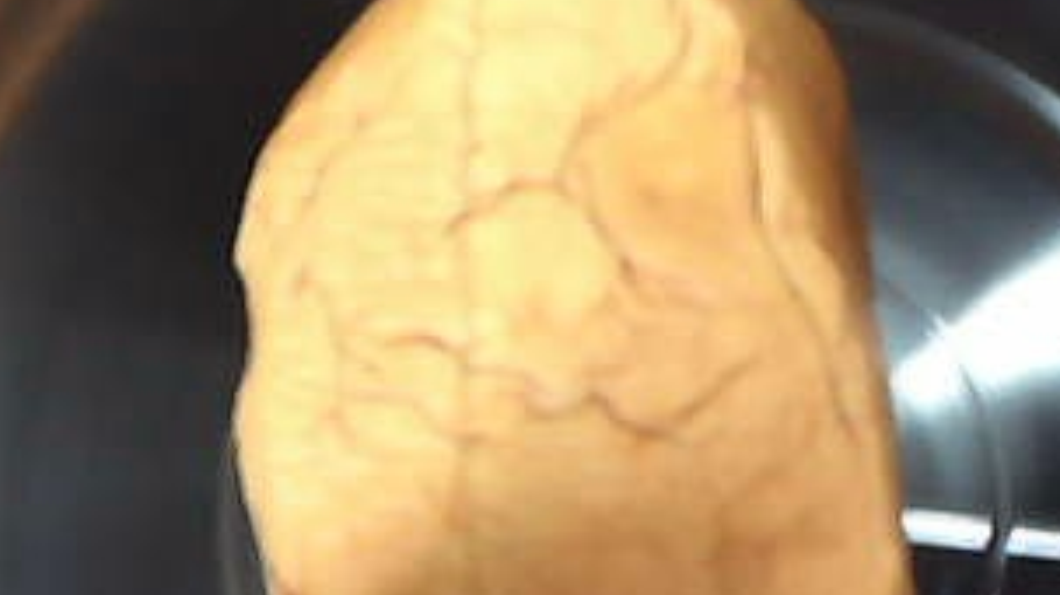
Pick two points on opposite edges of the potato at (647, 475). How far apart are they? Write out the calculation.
Real size ≈ 4.2 cm
Endpoints: (256, 530), (894, 442)
Size in the image = √((894 − 256)² + (530 − 442)²) = 644 px
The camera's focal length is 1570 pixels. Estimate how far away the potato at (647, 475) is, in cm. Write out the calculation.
Depth = focal length × real size ÷ size in the image = 1570 × 4.2 ÷ 644 = 10.2 cm
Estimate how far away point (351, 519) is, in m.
0.099
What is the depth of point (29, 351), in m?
0.142
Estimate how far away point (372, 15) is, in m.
0.112
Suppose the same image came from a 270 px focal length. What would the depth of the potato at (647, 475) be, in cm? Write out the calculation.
Depth = focal length × real size ÷ size in the image = 270 × 4.2 ÷ 644 = 1.8 cm
